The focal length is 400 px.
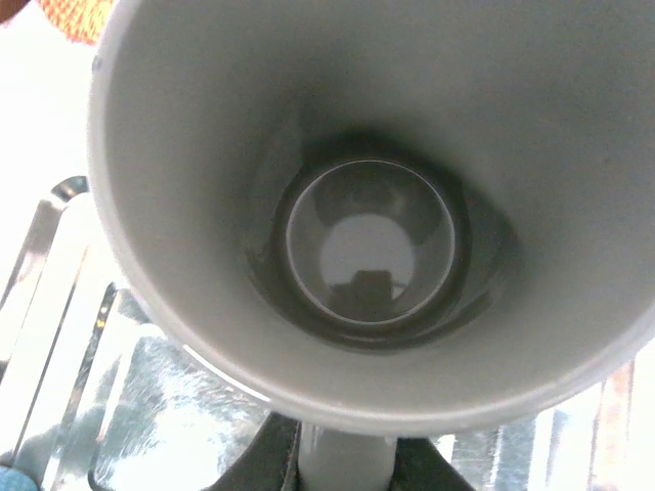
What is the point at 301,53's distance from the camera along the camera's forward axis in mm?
81

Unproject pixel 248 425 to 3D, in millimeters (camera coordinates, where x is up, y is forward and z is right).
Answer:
(-93, 206, -43)

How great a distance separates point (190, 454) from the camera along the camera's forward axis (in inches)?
8.09

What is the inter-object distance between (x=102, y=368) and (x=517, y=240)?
0.222 metres

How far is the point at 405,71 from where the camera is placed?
0.297 feet

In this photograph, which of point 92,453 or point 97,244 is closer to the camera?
point 92,453

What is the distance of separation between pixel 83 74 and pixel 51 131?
4.3 centimetres

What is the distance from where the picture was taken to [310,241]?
0.149m

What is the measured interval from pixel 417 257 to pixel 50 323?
211 mm

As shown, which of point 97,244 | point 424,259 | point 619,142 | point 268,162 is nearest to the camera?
point 619,142

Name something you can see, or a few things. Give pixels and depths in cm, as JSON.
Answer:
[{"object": "metal tray", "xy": [61, 338], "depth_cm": 22.4}, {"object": "grey cup", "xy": [368, 235], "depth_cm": 14.7}]

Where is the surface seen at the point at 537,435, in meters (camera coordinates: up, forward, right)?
(-0.093, 0.194, 0.101)

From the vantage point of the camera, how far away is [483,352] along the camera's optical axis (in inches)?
2.55

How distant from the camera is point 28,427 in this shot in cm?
21.5

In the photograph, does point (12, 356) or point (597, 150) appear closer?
point (597, 150)

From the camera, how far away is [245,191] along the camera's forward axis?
0.100 metres

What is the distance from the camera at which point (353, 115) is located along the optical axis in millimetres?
115

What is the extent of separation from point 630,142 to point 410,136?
7.0 centimetres
